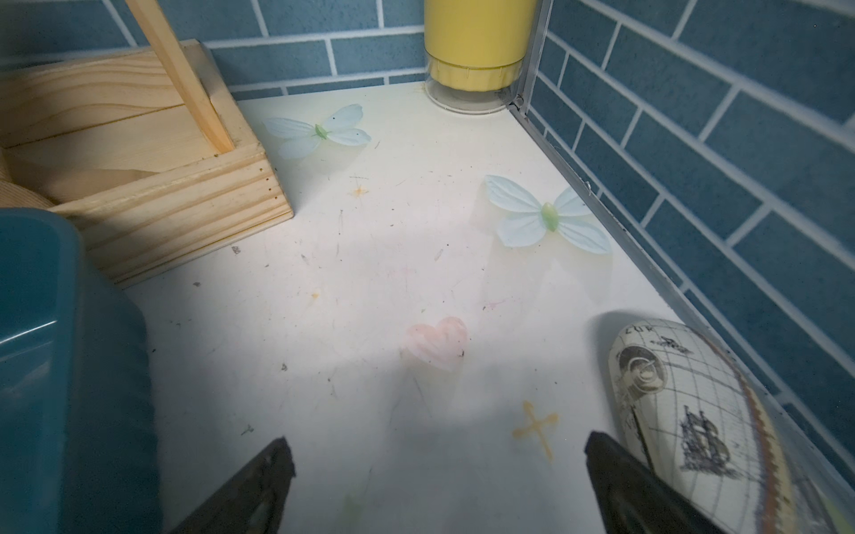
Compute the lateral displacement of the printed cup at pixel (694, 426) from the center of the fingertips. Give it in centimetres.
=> right 10.9 centimetres
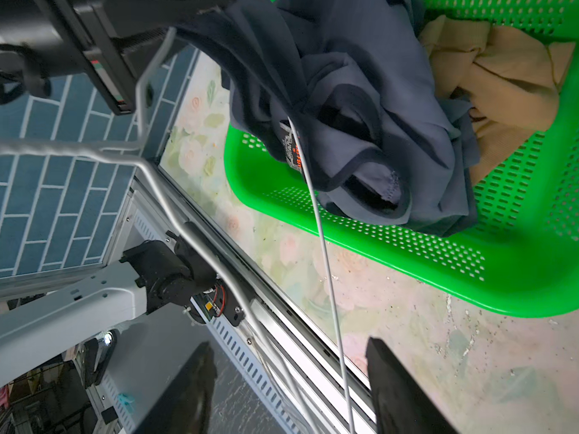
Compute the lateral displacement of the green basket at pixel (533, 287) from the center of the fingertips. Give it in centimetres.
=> right 18.8 centimetres
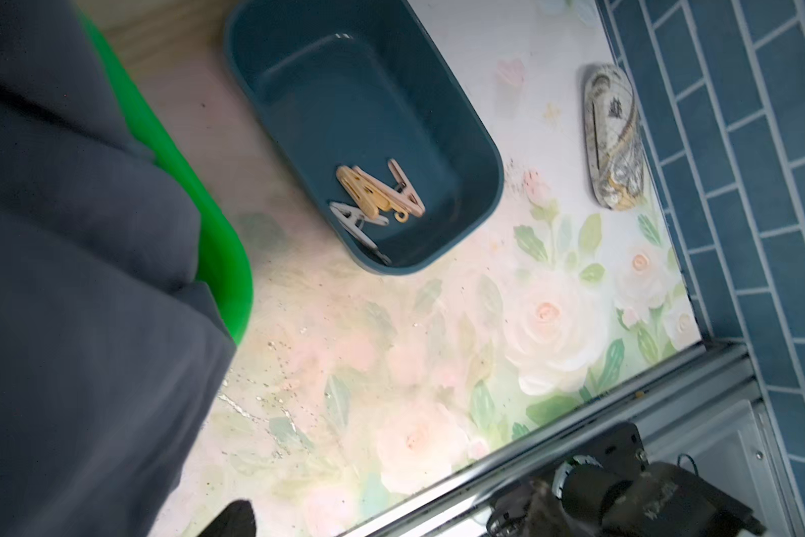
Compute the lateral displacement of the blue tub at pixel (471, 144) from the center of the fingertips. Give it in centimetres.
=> right 7.9 centimetres
